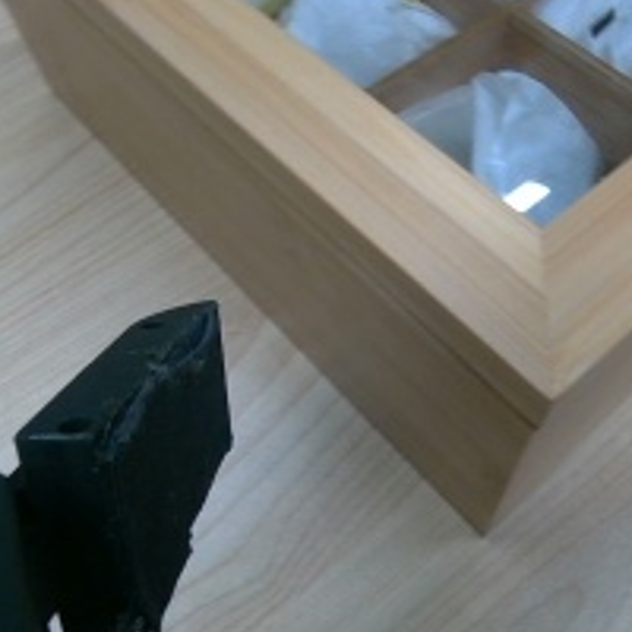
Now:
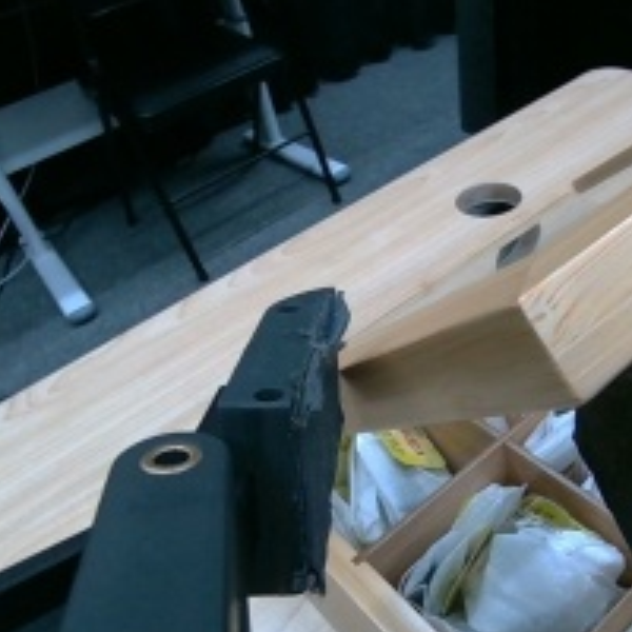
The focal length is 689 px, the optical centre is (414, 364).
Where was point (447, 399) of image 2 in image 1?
moved
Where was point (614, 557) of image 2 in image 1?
[445, 32]
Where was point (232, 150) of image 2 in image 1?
out of view
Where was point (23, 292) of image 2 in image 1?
out of view
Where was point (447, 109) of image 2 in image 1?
out of view
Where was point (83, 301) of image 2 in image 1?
out of view
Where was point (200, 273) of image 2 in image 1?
out of view
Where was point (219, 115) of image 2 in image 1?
out of view
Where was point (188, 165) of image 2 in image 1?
out of view
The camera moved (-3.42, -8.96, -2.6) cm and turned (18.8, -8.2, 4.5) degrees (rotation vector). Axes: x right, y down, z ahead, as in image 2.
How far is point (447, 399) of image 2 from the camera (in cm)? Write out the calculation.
Match in image 1: it moved, so can't triangulate
Depth by eye ≈ 9.6 cm
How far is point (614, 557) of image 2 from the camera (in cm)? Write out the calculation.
Match in image 1: (445, 32)
Lens distortion: small
With the camera's turn undone = (445, 32) rotated by (-18.8, 8.2, -4.5) degrees = (522, 273)
Parallax in y = 273 - 557 = -284 px
Pixels from centre = 273 - 364 = -91 px
Depth = (focal length * move down - pixels from centre * move ahead) / parallax = (689 * (-8.96) - (-91) * (-2.6)) / (-284) = (-6173.44 - 236.6) / (-284) = -6410.04 / (-284) = 22.6 cm
